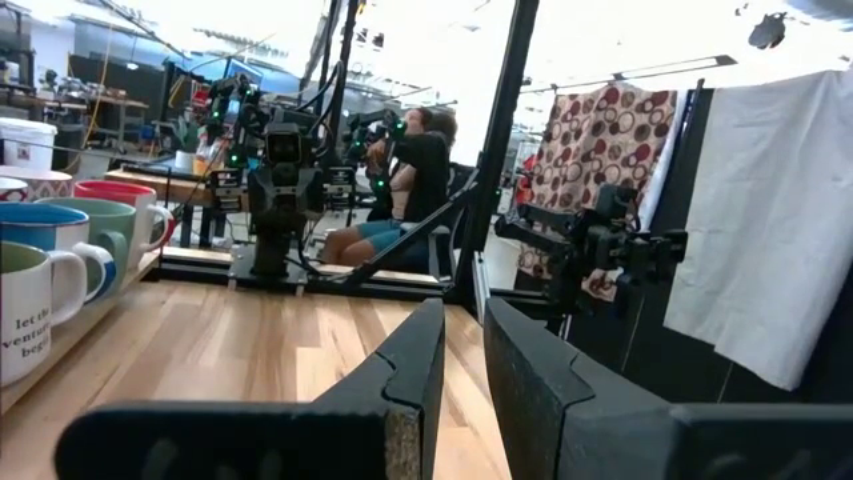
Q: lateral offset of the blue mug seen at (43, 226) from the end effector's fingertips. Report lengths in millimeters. Just about 339 mm to the left.
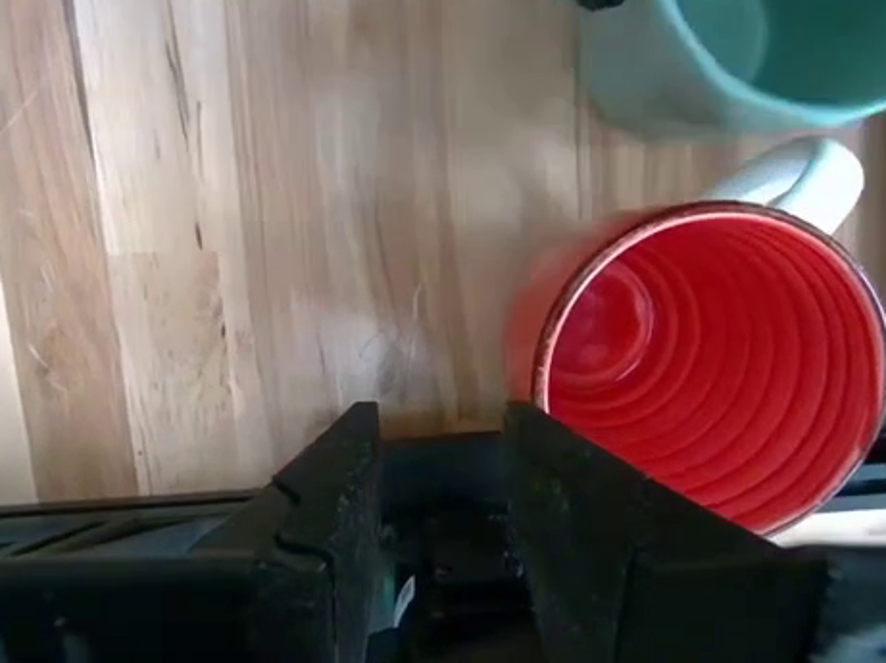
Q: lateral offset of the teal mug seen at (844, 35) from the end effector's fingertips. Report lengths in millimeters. Just about 132 mm to the right.
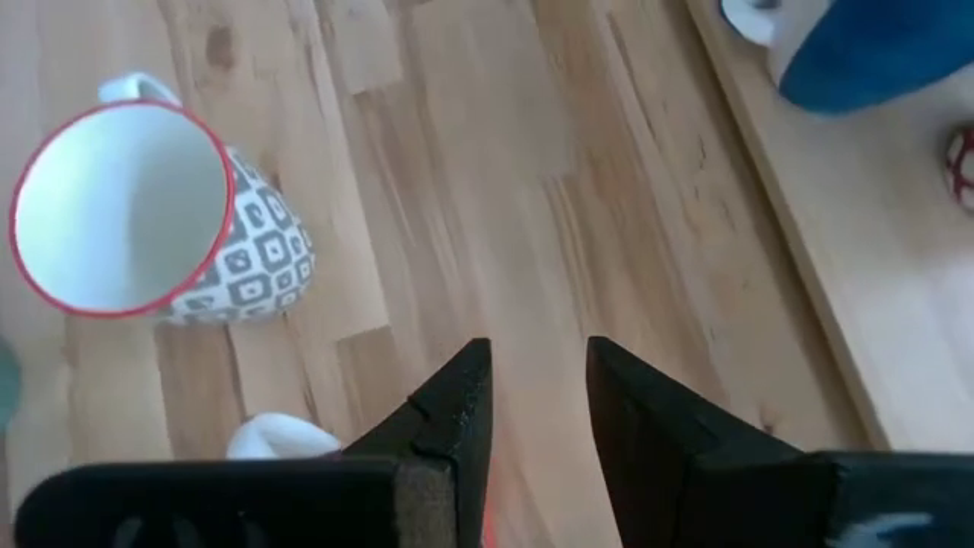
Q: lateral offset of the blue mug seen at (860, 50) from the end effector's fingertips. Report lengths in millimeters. Just about 128 mm to the right.
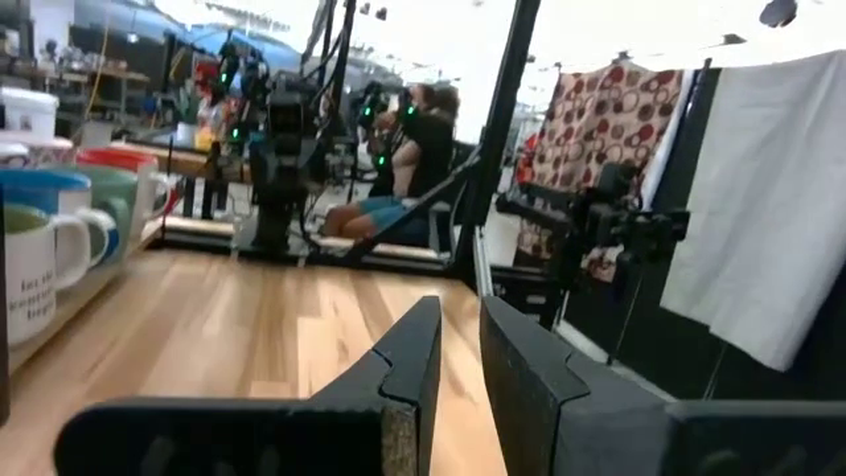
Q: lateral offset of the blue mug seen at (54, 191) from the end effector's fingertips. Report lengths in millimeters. Just about 328 mm to the left.
